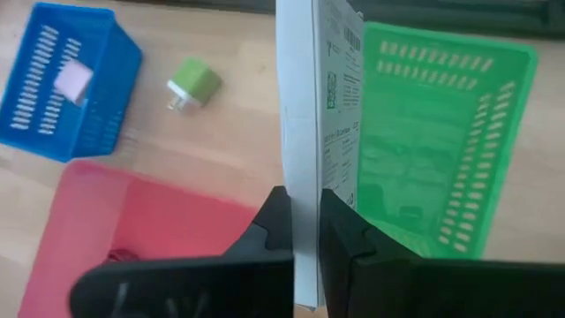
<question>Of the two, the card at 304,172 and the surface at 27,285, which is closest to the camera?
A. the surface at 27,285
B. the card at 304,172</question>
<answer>B.</answer>
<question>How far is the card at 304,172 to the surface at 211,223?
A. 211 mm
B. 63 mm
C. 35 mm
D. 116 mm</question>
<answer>A.</answer>
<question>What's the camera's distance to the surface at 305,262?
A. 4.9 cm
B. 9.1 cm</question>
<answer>B.</answer>
